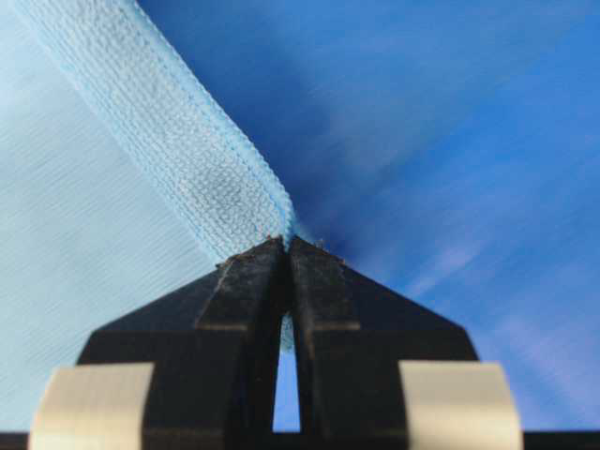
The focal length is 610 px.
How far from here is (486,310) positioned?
0.657 ft

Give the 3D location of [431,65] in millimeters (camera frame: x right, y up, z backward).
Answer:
(44, 55, -200)

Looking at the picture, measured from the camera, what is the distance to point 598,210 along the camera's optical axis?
0.200 metres

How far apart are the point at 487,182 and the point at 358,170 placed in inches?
1.67

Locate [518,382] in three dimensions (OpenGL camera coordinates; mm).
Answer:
(73, -49, -200)

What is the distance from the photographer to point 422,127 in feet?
0.656

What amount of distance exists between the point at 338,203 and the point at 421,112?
0.040 m

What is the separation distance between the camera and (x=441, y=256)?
0.658 ft

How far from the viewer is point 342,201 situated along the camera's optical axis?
0.200 meters

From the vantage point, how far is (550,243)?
20.0cm

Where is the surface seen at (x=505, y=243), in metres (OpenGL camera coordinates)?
(0.069, -0.003, -0.200)

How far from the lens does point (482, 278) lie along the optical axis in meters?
0.200

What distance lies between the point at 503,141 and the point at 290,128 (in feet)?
0.231

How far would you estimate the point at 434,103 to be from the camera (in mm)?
200

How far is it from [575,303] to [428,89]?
85 mm

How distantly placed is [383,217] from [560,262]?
60mm

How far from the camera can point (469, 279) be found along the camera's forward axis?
200 mm

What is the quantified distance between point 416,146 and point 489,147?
0.024 m
